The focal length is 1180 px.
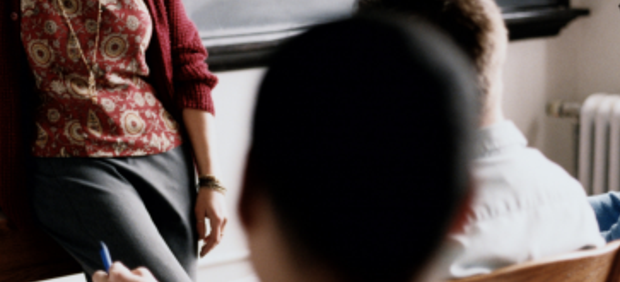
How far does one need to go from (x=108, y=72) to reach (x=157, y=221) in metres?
0.31

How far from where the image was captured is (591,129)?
4.14 metres

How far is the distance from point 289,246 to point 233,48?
2788 millimetres

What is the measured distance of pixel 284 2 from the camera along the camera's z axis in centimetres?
363

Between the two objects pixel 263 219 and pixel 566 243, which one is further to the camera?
pixel 566 243

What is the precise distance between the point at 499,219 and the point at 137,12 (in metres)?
1.14

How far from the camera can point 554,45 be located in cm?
433

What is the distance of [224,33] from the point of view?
3524 millimetres

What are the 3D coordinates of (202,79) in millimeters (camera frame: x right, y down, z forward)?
(-219, -126, 2428)

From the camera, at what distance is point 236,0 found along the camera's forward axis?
353cm

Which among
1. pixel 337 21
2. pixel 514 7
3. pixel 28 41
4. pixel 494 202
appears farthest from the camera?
pixel 514 7

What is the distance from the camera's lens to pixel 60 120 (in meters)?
2.29

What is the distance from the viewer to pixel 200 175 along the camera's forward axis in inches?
95.6

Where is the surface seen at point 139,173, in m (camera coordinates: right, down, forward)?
(-0.33, 0.06, 2.31)

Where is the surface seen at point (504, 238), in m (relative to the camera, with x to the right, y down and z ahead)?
(0.23, 0.12, 1.41)

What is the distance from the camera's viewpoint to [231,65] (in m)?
3.51

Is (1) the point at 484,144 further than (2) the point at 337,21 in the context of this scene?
Yes

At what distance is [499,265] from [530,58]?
2.94 m

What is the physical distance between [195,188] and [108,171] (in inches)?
8.9

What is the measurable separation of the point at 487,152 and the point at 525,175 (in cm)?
6

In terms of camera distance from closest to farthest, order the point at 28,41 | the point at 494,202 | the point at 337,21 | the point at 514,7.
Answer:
the point at 337,21
the point at 494,202
the point at 28,41
the point at 514,7

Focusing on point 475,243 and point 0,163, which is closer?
point 475,243

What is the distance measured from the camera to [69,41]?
2.28 meters
